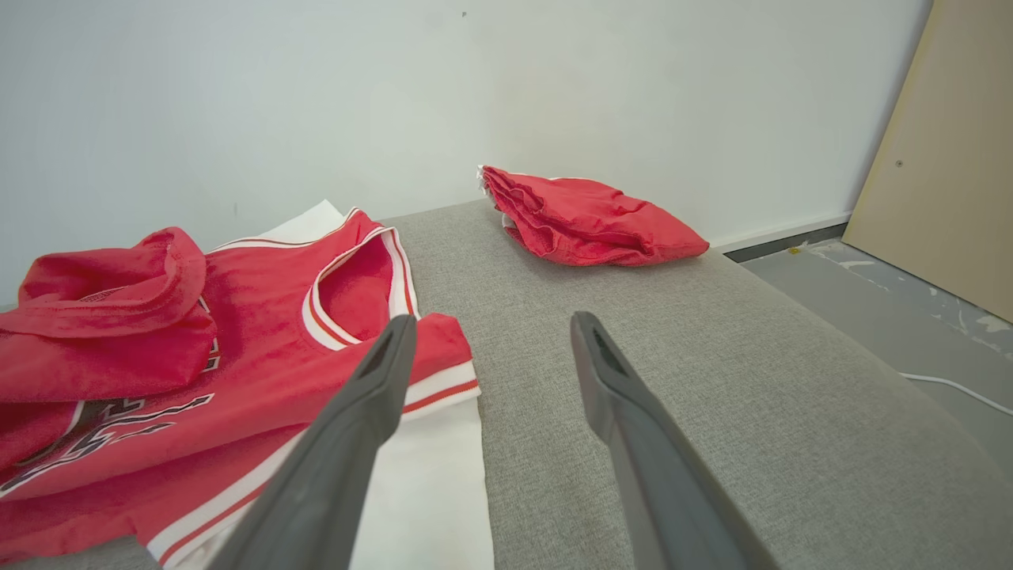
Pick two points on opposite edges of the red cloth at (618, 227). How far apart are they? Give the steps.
Real span ~ 16.6 cm
Endpoints: (503, 212), (701, 238)
Apparent span = sqrt((701 - 503)**2 + (238 - 212)**2) = 200 px
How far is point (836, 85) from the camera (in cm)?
72.4
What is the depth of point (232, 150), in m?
0.518
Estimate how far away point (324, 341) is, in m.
0.242
